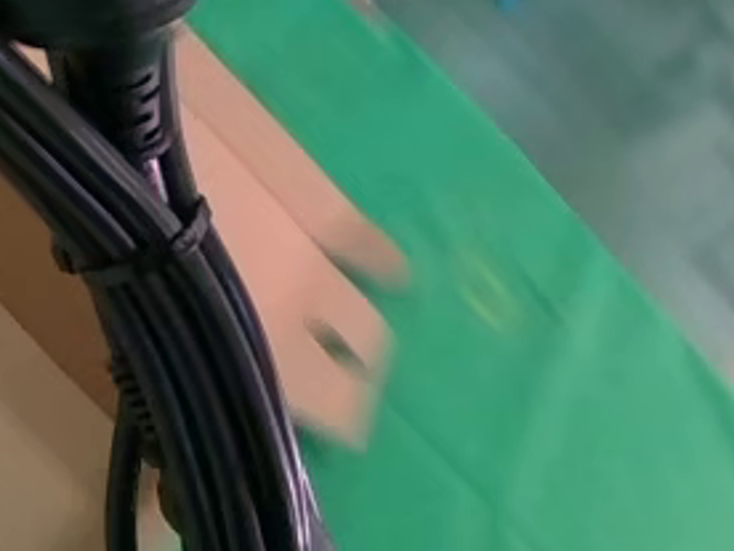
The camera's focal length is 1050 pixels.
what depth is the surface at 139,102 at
About 13.1 centimetres.

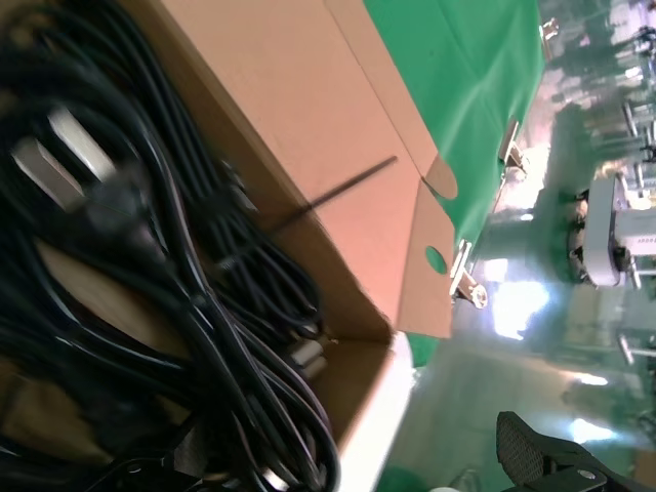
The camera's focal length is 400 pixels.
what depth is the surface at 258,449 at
About 16.4 centimetres.

